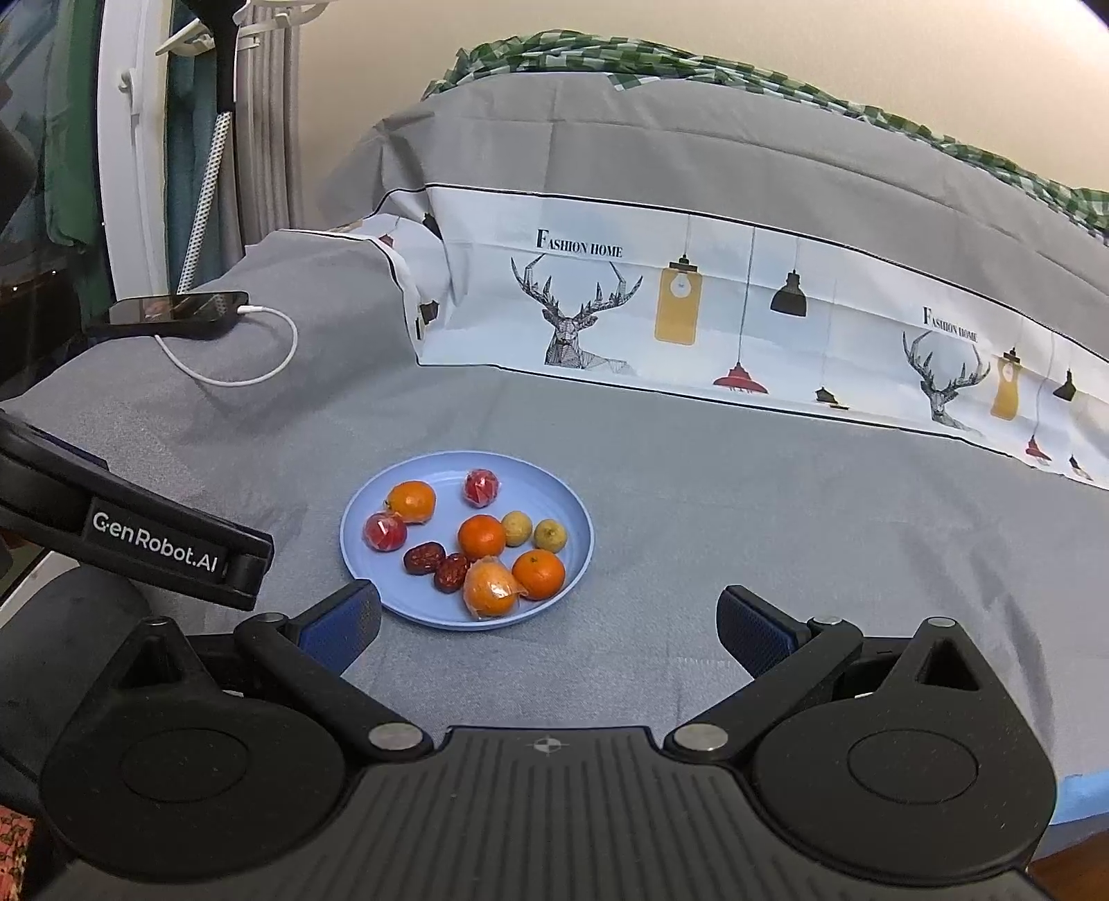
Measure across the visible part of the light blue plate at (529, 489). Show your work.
Actual size: about 19.8 cm
Edge pixels: (339, 540), (593, 540)
Apparent size = 593 - 339 = 254 px
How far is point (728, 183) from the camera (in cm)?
64.2
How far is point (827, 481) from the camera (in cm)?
52.1
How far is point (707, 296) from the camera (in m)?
0.704
